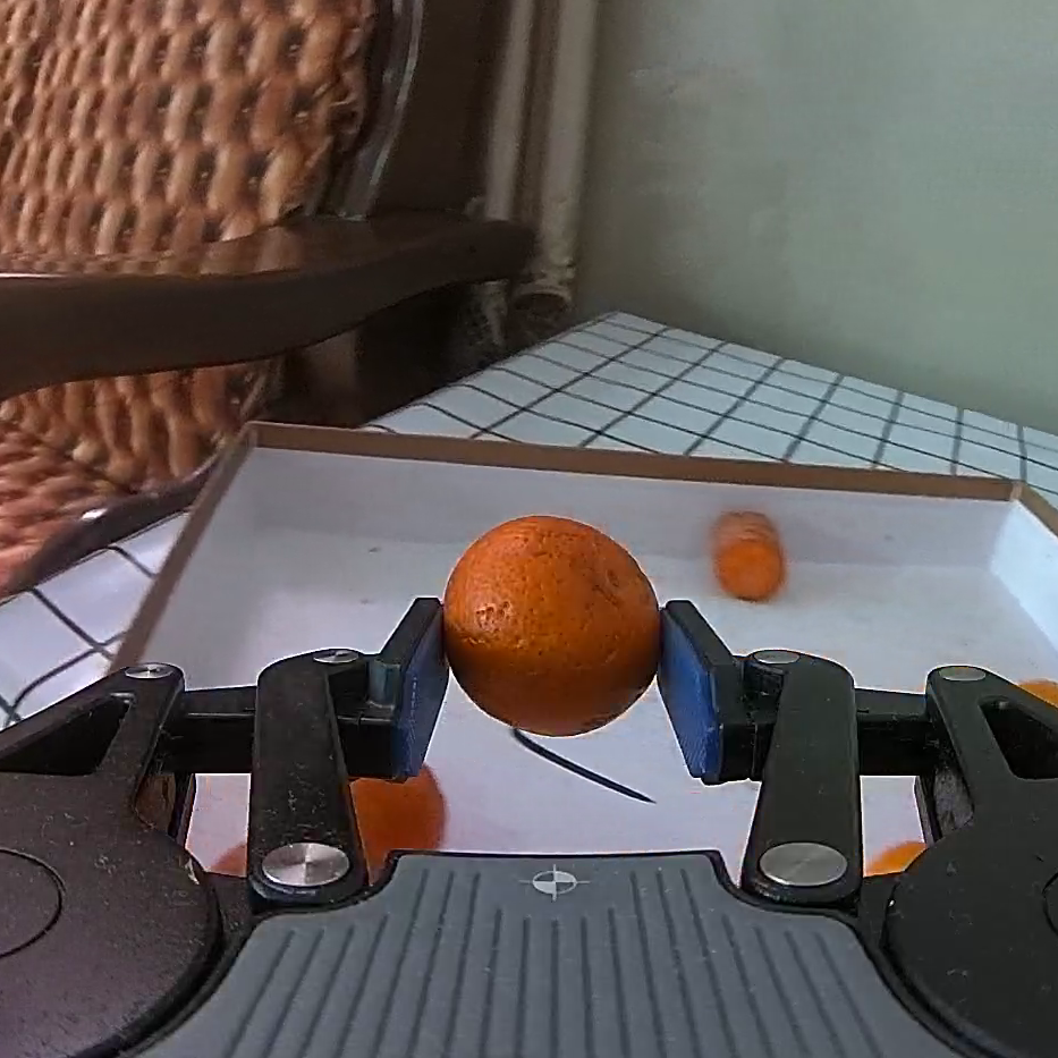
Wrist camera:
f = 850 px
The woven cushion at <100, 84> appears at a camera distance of 66.7 cm.
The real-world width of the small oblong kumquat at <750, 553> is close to 2.9 cm.
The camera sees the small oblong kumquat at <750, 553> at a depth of 30.9 cm.
